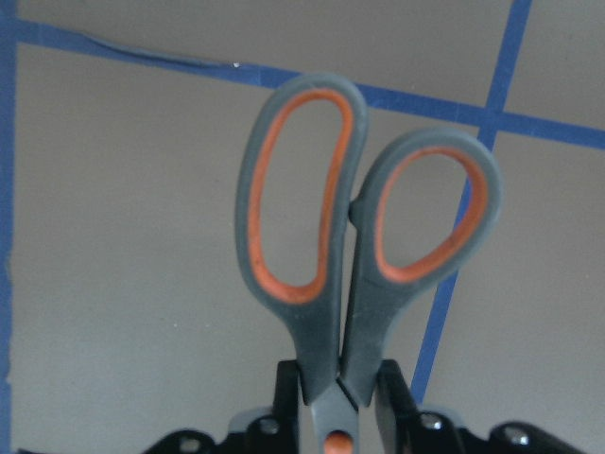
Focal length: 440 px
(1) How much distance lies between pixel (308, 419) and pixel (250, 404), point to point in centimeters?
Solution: 5.0
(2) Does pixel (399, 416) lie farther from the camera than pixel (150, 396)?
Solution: no
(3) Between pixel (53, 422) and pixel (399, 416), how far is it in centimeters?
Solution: 23.4
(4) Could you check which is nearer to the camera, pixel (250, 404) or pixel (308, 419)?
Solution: pixel (308, 419)
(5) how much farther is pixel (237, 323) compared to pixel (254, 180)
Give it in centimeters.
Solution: 3.8
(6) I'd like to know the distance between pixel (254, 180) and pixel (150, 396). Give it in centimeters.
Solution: 14.8
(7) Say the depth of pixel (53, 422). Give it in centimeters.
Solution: 26.1
